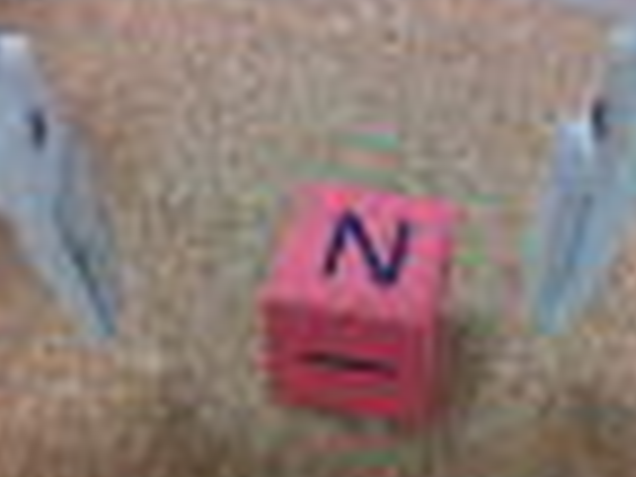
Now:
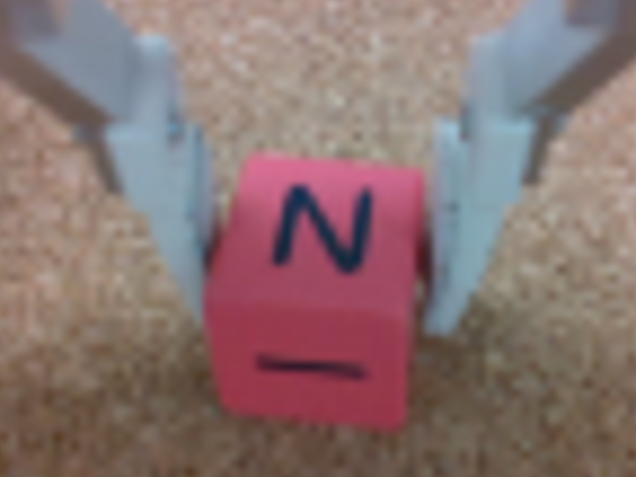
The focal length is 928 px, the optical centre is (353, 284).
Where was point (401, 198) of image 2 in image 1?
[433, 225]
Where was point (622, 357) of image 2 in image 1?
[618, 374]
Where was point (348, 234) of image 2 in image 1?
[387, 255]
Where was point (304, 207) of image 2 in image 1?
[351, 230]
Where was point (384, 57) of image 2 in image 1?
[431, 100]
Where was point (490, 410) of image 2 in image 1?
[499, 412]
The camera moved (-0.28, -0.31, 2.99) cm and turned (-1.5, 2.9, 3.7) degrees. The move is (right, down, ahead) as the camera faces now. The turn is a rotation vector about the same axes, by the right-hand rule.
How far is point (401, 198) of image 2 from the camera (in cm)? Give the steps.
Same point in image 1: (433, 225)
Lens distortion: small
With the camera's turn undone = (433, 225) rotated by (1.5, -2.9, -3.7) degrees = (381, 197)
Disparity in x = 381 - 401 = -20 px
Pixels from centre = 381 - 353 = 28 px
Depth = (focal length × move right - pixels from centre × move ahead) / disparity = (928 × (-0.28) - 28 × 2.99) / (-20) = (-259.84 - 83.72) / (-20) = -343.56 / (-20) = 17.2 cm
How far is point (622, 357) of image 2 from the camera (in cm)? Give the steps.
Same point in image 1: (618, 374)
Lens distortion: small
With the camera's turn undone = (618, 374) rotated by (1.5, -2.9, -3.7) degrees = (572, 333)
Disparity in x = 572 - 622 = -50 px
Pixels from centre = 572 - 353 = 219 px
Depth = (focal length × move right - pixels from centre × move ahead) / disparity = (928 × (-0.28) - 219 × 2.99) / (-50) = (-259.84 - 654.81) / (-50) = -914.65 / (-50) = 18.3 cm
